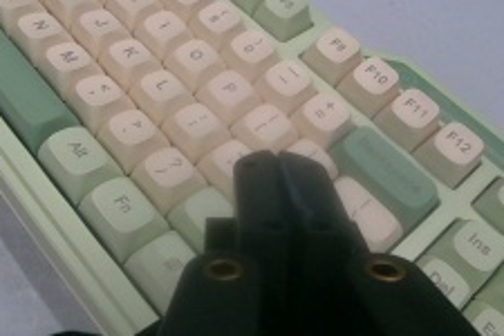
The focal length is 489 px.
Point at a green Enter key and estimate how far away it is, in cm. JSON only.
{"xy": [384, 175], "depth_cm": 15.7}
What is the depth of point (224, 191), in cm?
15.1
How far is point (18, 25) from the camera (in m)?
0.17
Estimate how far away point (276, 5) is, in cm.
19.3
